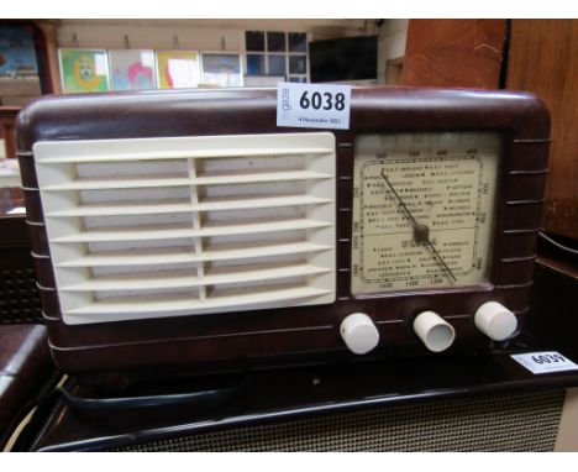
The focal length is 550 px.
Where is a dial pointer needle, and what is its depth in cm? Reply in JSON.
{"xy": [419, 229], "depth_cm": 48.5}
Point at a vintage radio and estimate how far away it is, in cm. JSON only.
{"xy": [280, 225], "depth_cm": 45.4}
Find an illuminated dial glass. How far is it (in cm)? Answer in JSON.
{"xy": [423, 210], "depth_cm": 48.2}
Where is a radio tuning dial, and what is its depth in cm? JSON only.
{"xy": [358, 332], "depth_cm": 46.0}
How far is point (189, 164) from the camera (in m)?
0.428
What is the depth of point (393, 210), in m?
0.478
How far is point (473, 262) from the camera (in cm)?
50.3
